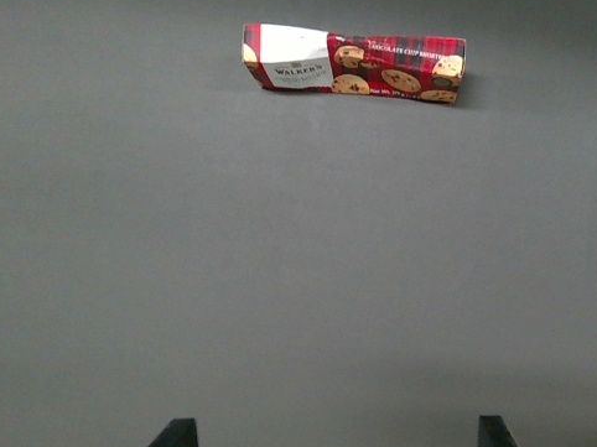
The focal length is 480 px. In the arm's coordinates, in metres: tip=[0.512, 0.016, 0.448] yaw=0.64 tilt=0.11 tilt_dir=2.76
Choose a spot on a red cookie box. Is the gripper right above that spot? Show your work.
Red cookie box: pixel (287, 57)
Where the gripper would land: (378, 280)
Gap right in the picture ≈ -0.089 m
Gap up in the picture ≈ 0.244 m
Picture right, in the arm's axes = (cos(yaw), sin(yaw)) = (cos(0.64), sin(0.64)) = (0.802, 0.597)
Picture up, in the arm's axes = (-sin(yaw), cos(yaw)) = (-0.597, 0.802)
Move = gap right × picture right + gap up × picture up = -0.089 × (0.802, 0.597) + 0.244 × (-0.597, 0.802) = (-0.217, 0.143) m
New position = tip + move = (0.512, 0.016) + (-0.217, 0.143) = (0.295, 0.159) m
Distance to move = √((-0.217)² + 0.143²) = 0.260 m
Lined up (within 0.02 m)? 0.260 ≥ 0.02, so no
